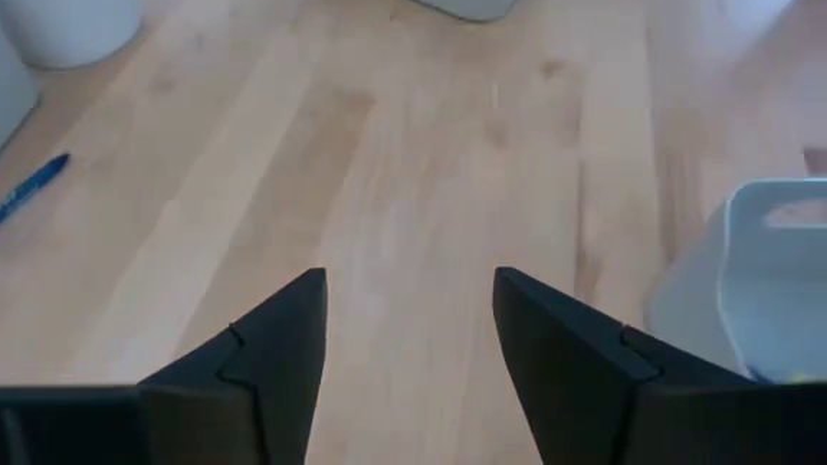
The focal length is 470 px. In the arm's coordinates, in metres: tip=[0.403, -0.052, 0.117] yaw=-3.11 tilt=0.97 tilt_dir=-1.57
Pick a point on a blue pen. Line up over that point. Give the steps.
Blue pen: at (0, 210)
Where the gripper would land: (382, 411)
Error right in the image ≈ -0.216 m
Error up in the image ≈ 0.104 m
Image right, in the arm's axes = (cos(yaw), sin(yaw)) = (cos(-3.11), sin(-3.11)) = (-1.000, -0.032)
Image up, in the arm's axes = (-sin(yaw), cos(yaw)) = (0.032, -1.000)
Move = error right × image right + error up × image up = -0.216 × (-1.000, -0.032) + 0.104 × (0.032, -1.000) = (0.219, -0.097) m
Goal = tip + move = (0.403, -0.052) + (0.219, -0.097) = (0.622, -0.149) m
Length of the move = √(0.219² + (-0.097)²) = 0.240 m
Already lined up (within 0.02 m)? 0.240 ≥ 0.02, so no
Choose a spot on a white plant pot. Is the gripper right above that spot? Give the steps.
White plant pot: at (65, 3)
Where the gripper would land: (382, 411)
Error right in the image ≈ -0.211 m
Error up in the image ≈ 0.245 m
Image right, in the arm's axes = (cos(yaw), sin(yaw)) = (cos(-3.11), sin(-3.11)) = (-1.000, -0.032)
Image up, in the arm's axes = (-sin(yaw), cos(yaw)) = (0.032, -1.000)
Move = error right × image right + error up × image up = -0.211 × (-1.000, -0.032) + 0.245 × (0.032, -1.000) = (0.219, -0.238) m
Goal = tip + move = (0.403, -0.052) + (0.219, -0.238) = (0.622, -0.290) m
Length of the move = √(0.219² + (-0.238)²) = 0.323 m
Lined up (within 0.02 m)? 0.323 ≥ 0.02, so no
